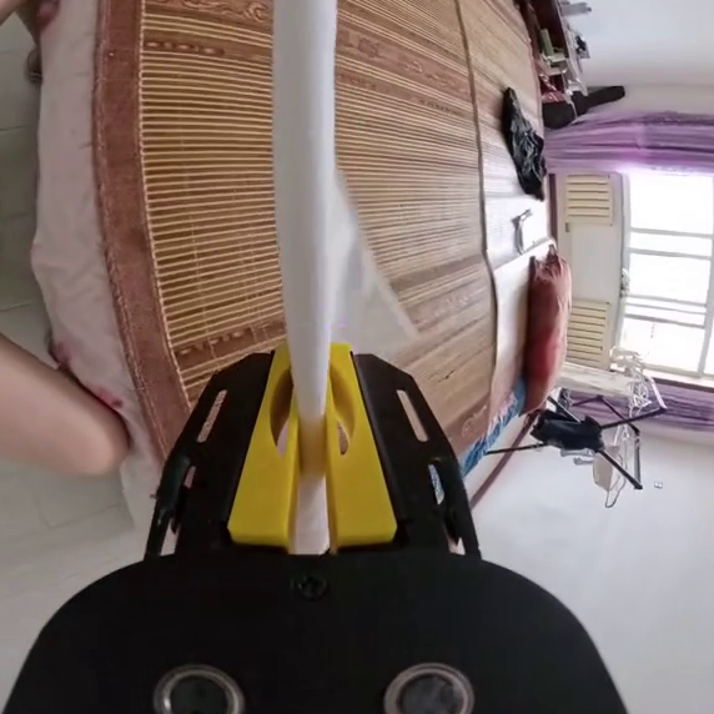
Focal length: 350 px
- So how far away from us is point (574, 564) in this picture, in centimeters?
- approximately 255.1 centimeters
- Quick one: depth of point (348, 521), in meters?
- approximately 0.066 meters
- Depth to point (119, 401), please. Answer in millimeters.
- approximately 457 millimeters
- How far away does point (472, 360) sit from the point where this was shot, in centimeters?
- approximately 123.0 centimeters
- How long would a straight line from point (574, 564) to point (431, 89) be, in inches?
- approximately 142.0 inches
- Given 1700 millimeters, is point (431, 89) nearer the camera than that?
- yes
